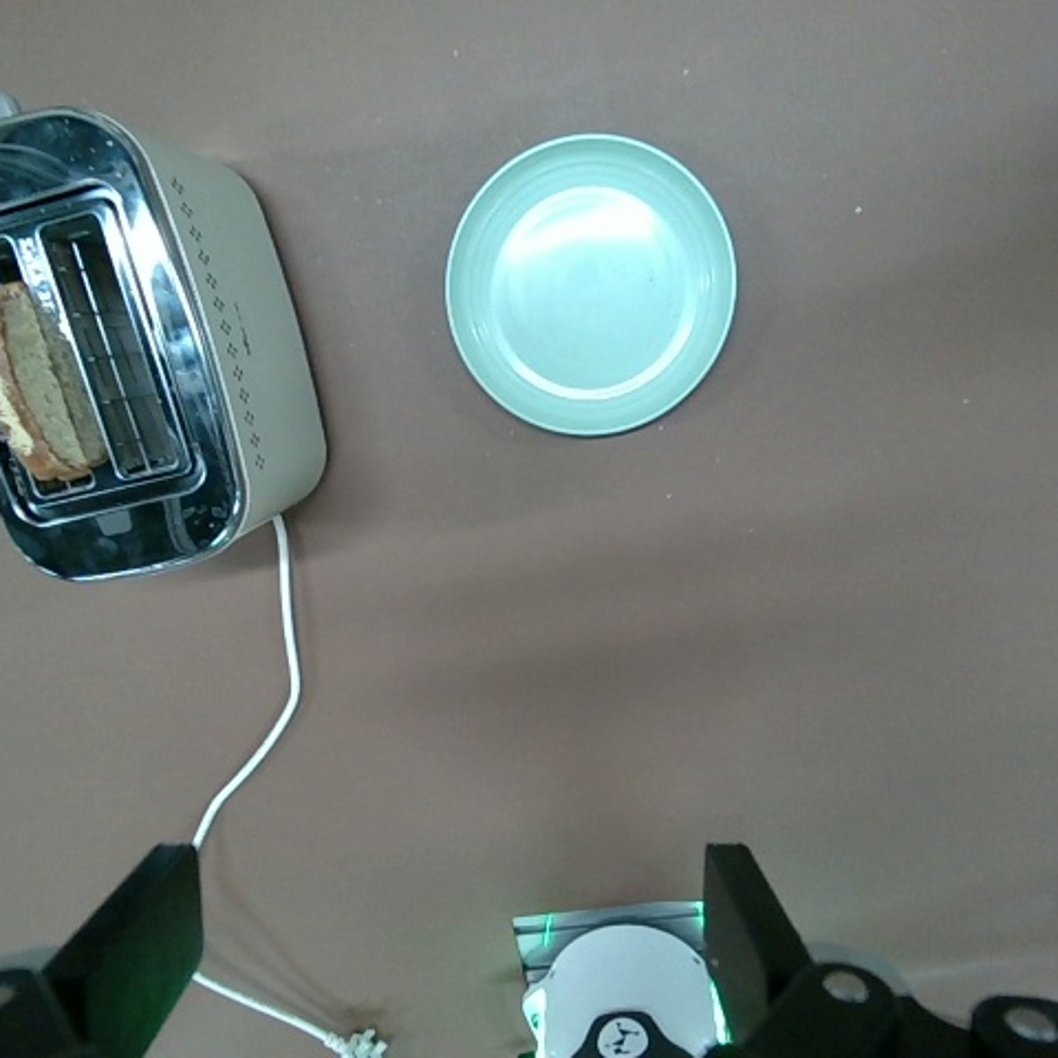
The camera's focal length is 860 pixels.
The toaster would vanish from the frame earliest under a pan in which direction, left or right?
right
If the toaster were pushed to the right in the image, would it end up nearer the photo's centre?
yes
